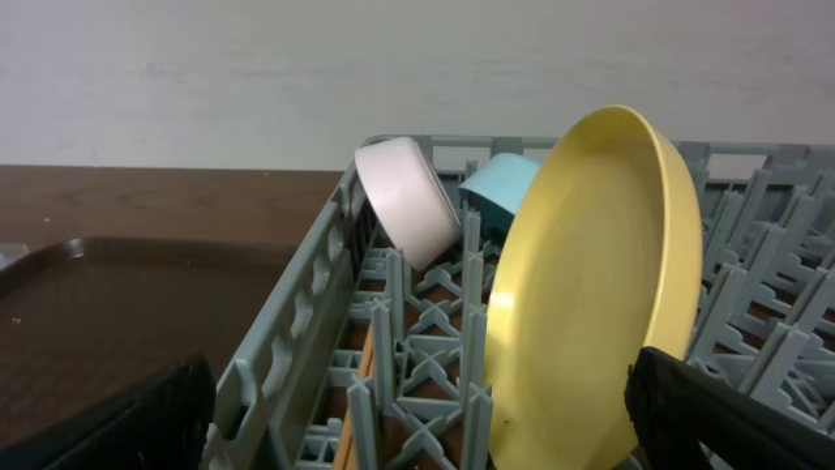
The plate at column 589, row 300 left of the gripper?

nope

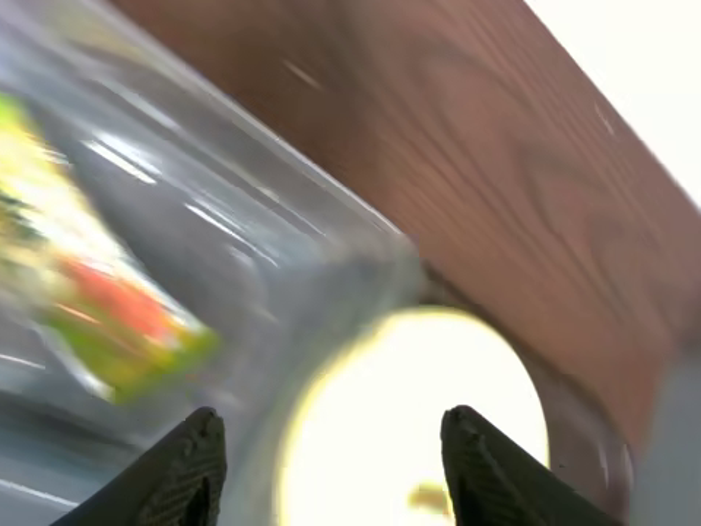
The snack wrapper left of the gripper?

yep

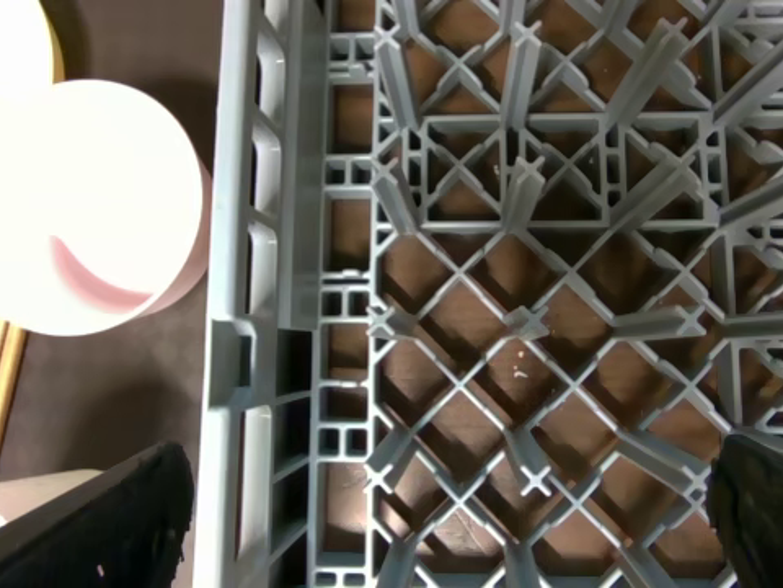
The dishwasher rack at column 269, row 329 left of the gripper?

yep

